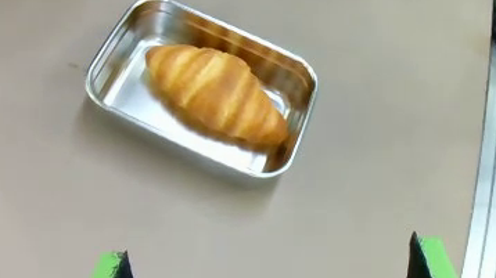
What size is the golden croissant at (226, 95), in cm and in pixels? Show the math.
Real size: about 12.6 cm
Endpoints: (148, 71), (279, 112)
Size in the image = sqrt((279 - 148)^2 + (112 - 71)^2) = 137 px
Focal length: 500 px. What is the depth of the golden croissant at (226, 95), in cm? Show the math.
Distance from the camera = focal length * real size / size in the image = 500 * 12.6 / 137 = 46.0 cm
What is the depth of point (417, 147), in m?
0.517
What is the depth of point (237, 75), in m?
0.446
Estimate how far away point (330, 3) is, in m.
0.580
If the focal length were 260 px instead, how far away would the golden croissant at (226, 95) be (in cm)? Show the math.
Distance from the camera = focal length * real size / size in the image = 260 * 12.6 / 137 = 23.9 cm
